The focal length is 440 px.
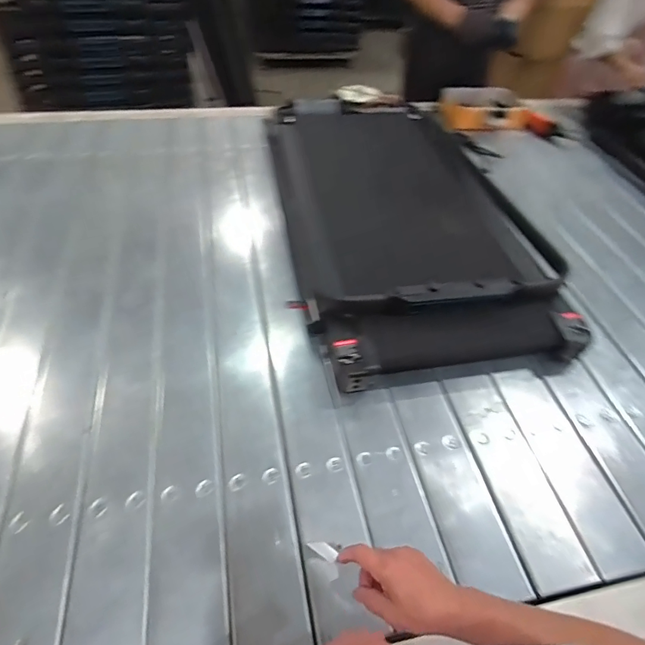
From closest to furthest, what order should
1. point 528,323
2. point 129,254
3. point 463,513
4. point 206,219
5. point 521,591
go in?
point 521,591
point 463,513
point 528,323
point 129,254
point 206,219

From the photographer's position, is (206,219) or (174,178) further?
(174,178)

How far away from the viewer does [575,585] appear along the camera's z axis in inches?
24.00

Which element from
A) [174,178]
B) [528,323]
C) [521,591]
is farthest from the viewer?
[174,178]

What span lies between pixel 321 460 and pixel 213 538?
0.192m

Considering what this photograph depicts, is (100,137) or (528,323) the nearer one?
(528,323)

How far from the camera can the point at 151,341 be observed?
0.858 meters

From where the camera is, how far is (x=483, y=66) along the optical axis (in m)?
1.648

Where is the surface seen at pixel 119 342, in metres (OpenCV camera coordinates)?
(-0.394, 0.039, 0.849)

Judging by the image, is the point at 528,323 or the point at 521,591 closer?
the point at 521,591

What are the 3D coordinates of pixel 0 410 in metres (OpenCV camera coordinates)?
(-0.554, 0.151, 0.752)

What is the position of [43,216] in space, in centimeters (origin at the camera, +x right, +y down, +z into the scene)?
(-73.8, -28.0, 115.6)

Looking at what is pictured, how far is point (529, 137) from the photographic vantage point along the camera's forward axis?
1.552 m

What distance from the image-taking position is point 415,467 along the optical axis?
27.52 inches

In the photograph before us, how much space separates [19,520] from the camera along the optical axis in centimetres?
61.3

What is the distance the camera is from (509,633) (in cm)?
39.1

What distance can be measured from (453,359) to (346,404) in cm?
25.2

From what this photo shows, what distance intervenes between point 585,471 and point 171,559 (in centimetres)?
65.5

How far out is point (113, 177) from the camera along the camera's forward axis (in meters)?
1.318

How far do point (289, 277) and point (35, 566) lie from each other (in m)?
0.672

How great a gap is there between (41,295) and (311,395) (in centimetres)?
63.0

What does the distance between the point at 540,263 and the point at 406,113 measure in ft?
2.464

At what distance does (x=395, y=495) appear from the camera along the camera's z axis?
0.667 meters
